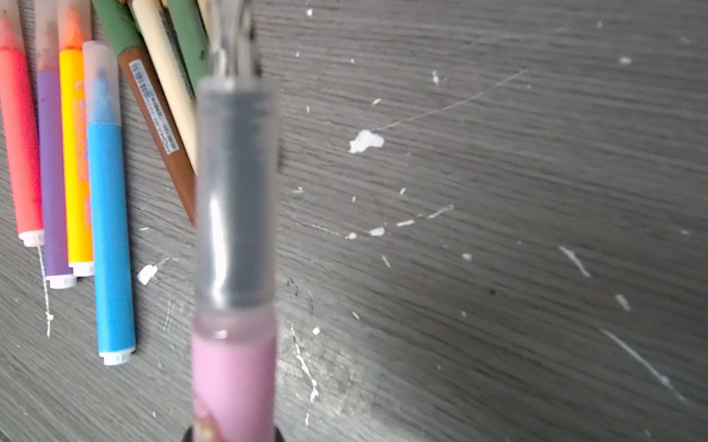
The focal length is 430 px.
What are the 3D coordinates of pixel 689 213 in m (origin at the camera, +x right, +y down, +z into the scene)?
(0.077, -0.002, 0.132)

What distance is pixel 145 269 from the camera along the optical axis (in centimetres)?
17.3

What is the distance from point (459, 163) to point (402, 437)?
3.20 inches

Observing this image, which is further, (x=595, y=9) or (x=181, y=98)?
(x=181, y=98)

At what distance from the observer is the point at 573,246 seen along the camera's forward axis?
13.7cm

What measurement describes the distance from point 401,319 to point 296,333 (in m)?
0.037

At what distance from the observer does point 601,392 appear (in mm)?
136

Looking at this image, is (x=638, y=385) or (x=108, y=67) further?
(x=108, y=67)

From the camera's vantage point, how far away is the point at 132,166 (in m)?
0.175

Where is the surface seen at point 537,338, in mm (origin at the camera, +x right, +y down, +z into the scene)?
(47, 30, 140)

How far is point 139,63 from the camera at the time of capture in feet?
0.530

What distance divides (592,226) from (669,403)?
0.042m

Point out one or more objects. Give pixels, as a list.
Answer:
- pink pen [234,378]

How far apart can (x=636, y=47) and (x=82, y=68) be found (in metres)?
0.196

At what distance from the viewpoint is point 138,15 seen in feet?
0.526

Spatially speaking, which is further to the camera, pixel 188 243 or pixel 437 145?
pixel 188 243

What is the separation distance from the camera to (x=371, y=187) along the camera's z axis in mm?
150

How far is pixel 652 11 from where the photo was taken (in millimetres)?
133
